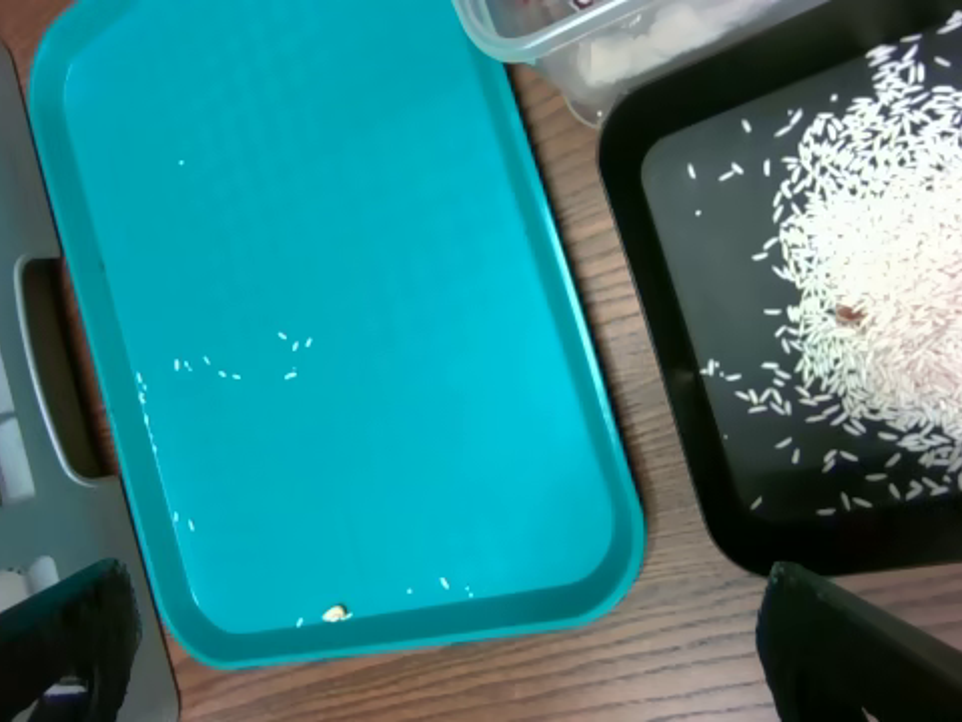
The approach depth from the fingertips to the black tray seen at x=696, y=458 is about 15 centimetres.
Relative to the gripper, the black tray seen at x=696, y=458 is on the right.
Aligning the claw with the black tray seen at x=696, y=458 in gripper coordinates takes 10 centimetres to the right and 8 centimetres down.
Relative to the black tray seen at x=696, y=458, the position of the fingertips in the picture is lower.
